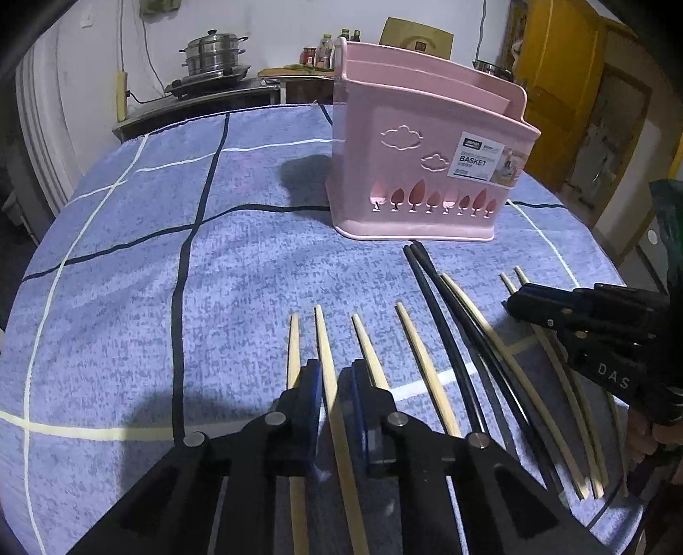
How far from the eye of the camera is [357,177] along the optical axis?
0.16 metres

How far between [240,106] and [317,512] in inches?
47.60

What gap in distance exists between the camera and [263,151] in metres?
0.28

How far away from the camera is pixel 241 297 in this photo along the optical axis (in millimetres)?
146

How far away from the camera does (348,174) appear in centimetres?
16.5

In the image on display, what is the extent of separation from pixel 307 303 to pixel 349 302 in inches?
0.95

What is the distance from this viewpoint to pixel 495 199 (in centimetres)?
18.2

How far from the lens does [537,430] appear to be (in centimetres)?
10.4

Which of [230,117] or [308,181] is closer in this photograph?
[308,181]

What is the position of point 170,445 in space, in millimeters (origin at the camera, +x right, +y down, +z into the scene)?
(-82, 78, 87)

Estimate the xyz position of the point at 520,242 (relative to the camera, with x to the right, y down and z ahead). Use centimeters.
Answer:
(17.2, -3.7, 21.2)

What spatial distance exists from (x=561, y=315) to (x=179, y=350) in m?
0.22

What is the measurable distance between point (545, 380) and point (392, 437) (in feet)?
0.43

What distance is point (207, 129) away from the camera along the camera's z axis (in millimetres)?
338

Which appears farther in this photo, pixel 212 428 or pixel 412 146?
pixel 412 146

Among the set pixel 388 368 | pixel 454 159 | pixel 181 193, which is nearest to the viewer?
pixel 388 368

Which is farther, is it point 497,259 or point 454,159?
point 497,259

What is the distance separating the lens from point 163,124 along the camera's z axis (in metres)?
0.82

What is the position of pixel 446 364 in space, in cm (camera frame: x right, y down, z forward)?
(5.7, 4.6, 13.1)

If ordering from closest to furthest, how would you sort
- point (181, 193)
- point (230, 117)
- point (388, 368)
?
point (388, 368)
point (181, 193)
point (230, 117)

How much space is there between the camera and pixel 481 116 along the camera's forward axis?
126 millimetres

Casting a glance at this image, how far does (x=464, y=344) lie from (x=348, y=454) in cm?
8.9
